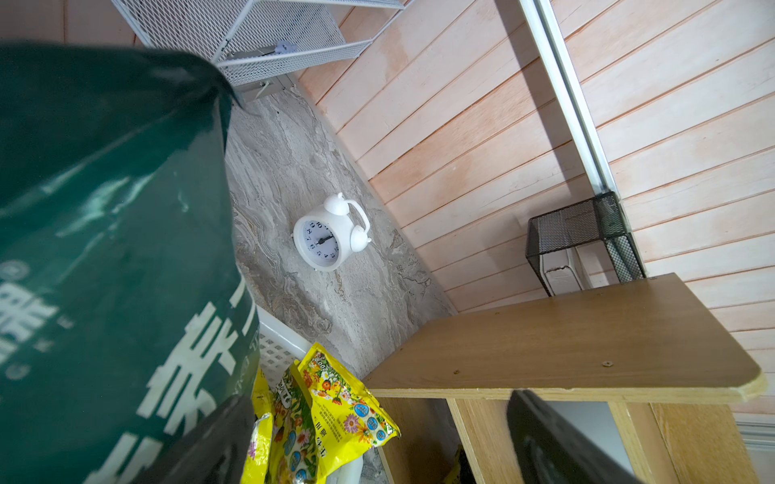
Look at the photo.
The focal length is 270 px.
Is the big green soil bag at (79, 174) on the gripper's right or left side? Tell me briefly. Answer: Left, as far as I can tell.
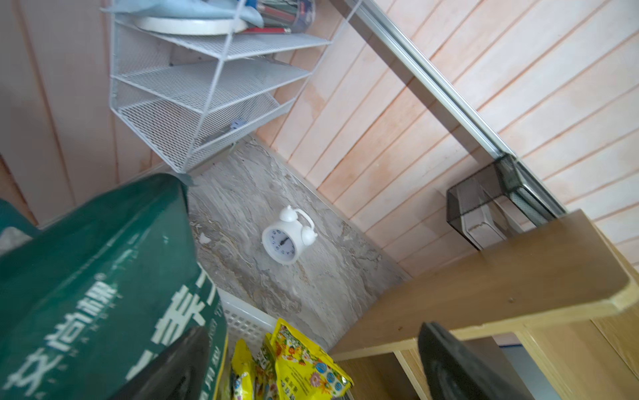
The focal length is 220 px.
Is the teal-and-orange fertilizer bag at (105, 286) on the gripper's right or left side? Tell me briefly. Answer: Left, as far as I can tell.
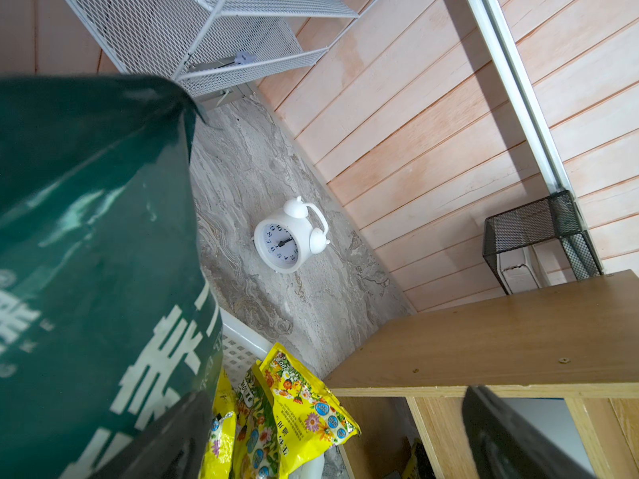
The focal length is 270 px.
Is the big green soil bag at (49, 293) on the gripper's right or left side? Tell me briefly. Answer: Left, as far as I can tell.
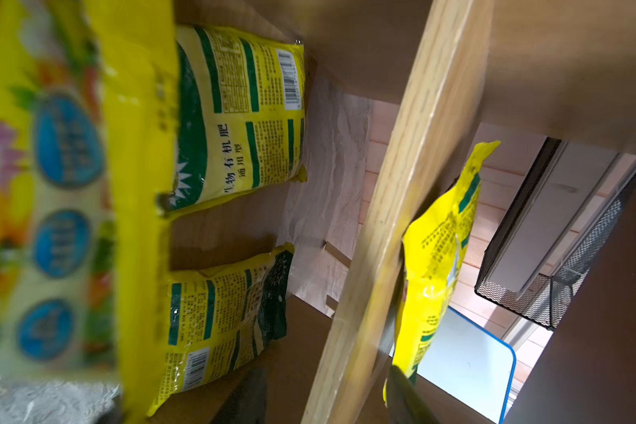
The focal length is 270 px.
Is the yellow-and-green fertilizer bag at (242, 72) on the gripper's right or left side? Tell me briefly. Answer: Left, as far as I can tell.
